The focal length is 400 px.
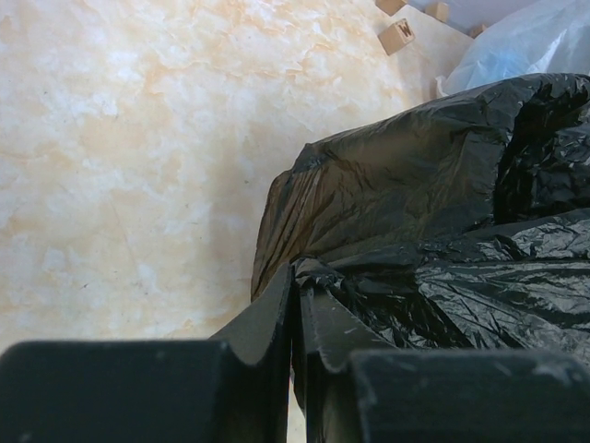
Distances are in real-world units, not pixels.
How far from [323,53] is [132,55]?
22.0 centimetres

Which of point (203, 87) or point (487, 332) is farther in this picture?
point (203, 87)

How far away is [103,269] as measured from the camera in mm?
303

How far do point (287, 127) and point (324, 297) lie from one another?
334mm

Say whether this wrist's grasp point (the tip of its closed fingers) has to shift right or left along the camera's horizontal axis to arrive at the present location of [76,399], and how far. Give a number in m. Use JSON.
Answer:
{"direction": "left", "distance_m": 0.018}

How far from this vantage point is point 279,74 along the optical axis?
0.43 metres

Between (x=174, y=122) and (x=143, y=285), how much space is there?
145 millimetres

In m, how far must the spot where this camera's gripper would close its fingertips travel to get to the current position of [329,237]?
0.08

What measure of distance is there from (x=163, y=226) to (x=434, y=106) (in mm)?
232

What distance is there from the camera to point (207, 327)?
33.7 cm

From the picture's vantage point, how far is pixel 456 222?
175mm

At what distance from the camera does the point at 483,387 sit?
0.03 m

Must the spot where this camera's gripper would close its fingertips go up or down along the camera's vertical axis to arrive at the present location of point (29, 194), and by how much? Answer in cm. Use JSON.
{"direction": "up", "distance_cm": 3.9}

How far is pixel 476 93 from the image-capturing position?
0.626 ft

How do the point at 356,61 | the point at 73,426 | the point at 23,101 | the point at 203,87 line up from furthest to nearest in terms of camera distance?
1. the point at 356,61
2. the point at 203,87
3. the point at 23,101
4. the point at 73,426

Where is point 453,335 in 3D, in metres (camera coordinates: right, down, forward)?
(0.062, 0.045, 0.156)

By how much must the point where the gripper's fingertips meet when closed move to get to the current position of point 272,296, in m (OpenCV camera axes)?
(-0.007, 0.001, -0.042)

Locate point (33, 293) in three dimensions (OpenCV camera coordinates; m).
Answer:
(-0.182, 0.050, 0.276)

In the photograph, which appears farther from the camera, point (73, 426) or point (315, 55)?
point (315, 55)

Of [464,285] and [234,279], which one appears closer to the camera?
[464,285]

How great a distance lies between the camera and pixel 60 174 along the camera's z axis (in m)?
0.30

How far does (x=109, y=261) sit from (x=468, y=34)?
657mm

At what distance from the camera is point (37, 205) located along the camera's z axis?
0.29 metres

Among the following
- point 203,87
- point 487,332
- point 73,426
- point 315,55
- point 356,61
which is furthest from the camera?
point 356,61

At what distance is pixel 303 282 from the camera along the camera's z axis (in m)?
0.12

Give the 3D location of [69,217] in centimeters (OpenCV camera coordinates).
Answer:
(-16.9, -0.3, 29.7)

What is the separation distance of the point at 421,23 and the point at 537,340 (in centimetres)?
54.9
